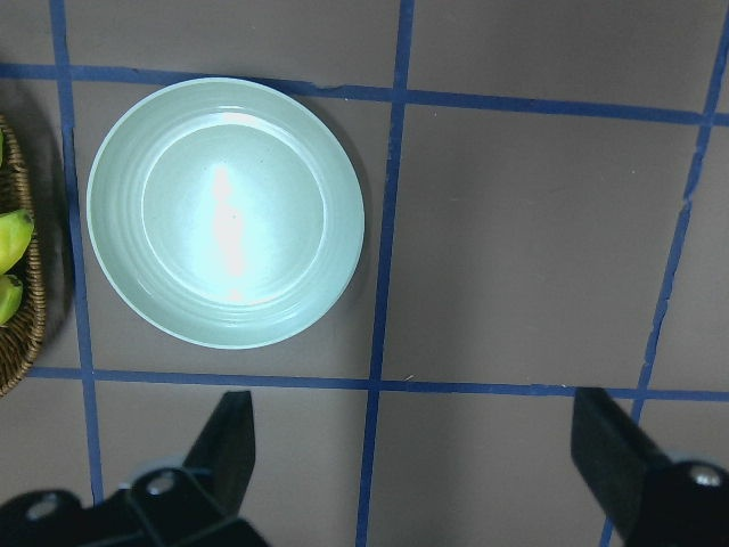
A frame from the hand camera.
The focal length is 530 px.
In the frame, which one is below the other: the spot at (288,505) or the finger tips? the spot at (288,505)
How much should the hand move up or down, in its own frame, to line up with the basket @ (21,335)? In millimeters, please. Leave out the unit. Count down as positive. 60
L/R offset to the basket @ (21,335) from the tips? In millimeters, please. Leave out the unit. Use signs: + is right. -285
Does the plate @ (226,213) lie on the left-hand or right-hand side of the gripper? left
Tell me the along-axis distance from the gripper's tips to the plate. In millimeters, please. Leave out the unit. 252
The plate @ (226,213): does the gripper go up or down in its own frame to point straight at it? up
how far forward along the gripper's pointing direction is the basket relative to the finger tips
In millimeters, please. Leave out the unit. 230
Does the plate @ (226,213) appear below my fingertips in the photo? no
